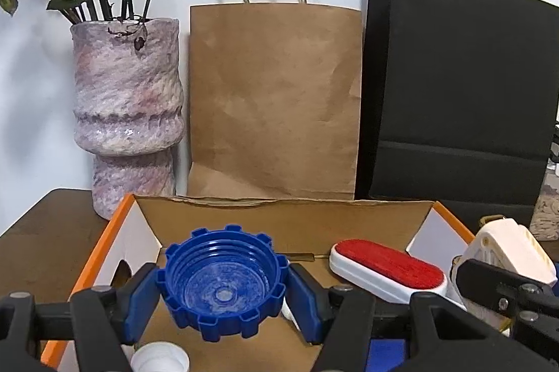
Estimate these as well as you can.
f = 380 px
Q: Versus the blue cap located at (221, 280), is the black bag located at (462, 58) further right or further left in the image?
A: Right.
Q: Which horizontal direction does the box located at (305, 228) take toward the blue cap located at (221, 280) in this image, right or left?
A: Left.
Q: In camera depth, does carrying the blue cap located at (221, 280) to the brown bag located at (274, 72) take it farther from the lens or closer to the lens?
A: Farther.
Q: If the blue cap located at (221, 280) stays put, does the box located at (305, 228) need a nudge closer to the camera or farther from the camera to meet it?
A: Closer.
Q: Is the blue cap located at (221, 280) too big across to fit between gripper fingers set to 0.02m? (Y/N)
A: Y.
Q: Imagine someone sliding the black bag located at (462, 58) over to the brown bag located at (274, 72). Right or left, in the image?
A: Left.
